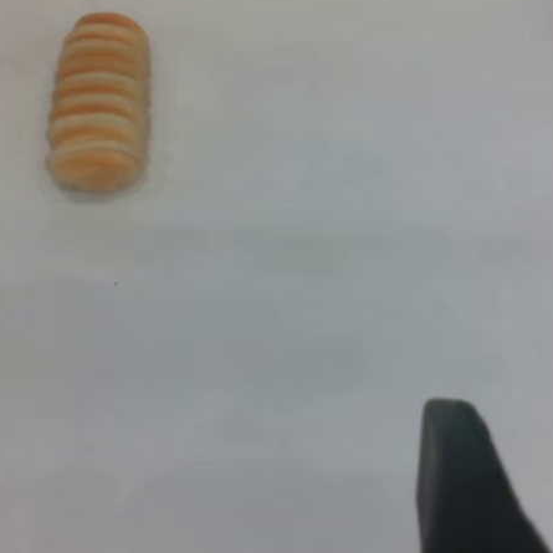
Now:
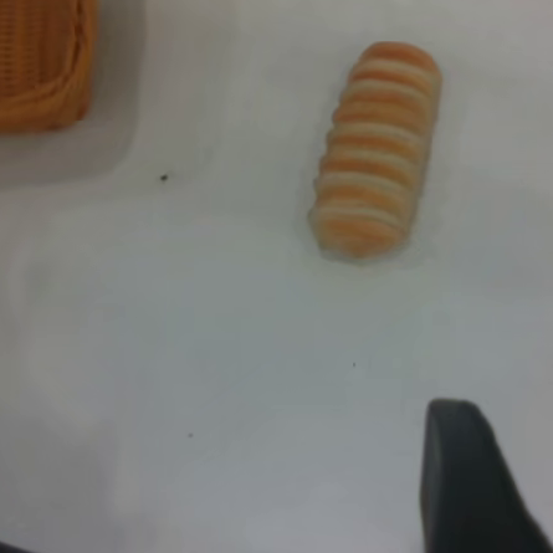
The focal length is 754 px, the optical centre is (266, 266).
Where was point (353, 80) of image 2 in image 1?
[68, 43]
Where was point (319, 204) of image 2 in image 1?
[54, 148]
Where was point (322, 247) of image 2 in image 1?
[67, 193]
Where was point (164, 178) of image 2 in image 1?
out of view
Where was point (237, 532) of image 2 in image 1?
[24, 456]
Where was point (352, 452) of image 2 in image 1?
[126, 359]
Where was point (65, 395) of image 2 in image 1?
out of view
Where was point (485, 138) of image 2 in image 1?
[196, 88]
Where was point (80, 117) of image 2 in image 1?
out of view
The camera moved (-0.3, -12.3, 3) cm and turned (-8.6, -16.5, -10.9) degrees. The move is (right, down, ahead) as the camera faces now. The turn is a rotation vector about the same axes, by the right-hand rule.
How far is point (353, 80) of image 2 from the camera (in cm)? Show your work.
Same point in image 1: (68, 43)
Lens distortion: small
Without the rotation = (68, 43) rotated by (8.6, 16.5, 10.9) degrees = (342, -94)
Shift in y = -94 - 80 = -174 px
Pixels from centre = -94 - 266 = -360 px
Depth = (focal length * move down - pixels from centre * move ahead) / shift = (754 * (-12.3) - (-360) * 3) / (-174) = (-9274.2 - (-1080)) / (-174) = -8194.2 / (-174) = 47.1 cm
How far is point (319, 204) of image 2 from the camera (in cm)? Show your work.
Same point in image 1: (54, 148)
Lens distortion: small
Without the rotation = (54, 148) rotated by (8.6, 16.5, 10.9) degrees = (309, 16)
Shift in y = 16 - 204 = -188 px
Pixels from centre = 16 - 266 = -250 px
Depth = (focal length * move down - pixels from centre * move ahead) / shift = (754 * (-12.3) - (-250) * 3) / (-188) = (-9274.2 - (-750)) / (-188) = -8524.2 / (-188) = 45.3 cm
